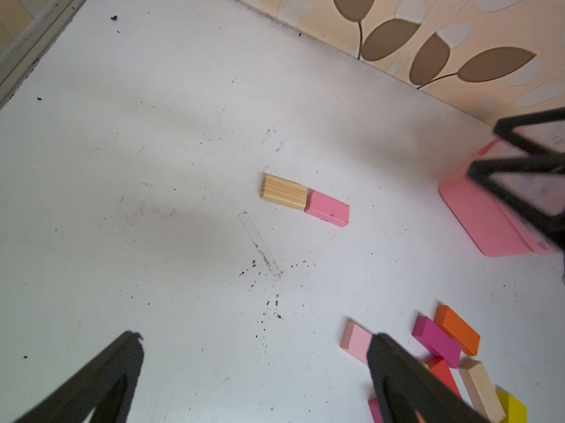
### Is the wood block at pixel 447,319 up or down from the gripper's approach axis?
Down.

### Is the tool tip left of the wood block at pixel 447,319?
Yep.

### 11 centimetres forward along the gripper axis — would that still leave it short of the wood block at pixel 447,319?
Yep.

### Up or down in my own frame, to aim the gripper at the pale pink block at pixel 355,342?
Down.

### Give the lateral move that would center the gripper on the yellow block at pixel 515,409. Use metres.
Right 0.333 metres.

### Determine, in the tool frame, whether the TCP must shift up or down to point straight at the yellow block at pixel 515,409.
Down.

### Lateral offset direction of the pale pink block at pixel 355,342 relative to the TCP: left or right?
Right.

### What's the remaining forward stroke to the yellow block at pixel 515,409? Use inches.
3.9 inches.

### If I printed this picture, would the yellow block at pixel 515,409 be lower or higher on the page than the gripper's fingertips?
Lower.

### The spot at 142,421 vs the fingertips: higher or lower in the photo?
Lower.

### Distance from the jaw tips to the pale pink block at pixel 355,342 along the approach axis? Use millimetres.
115 millimetres.

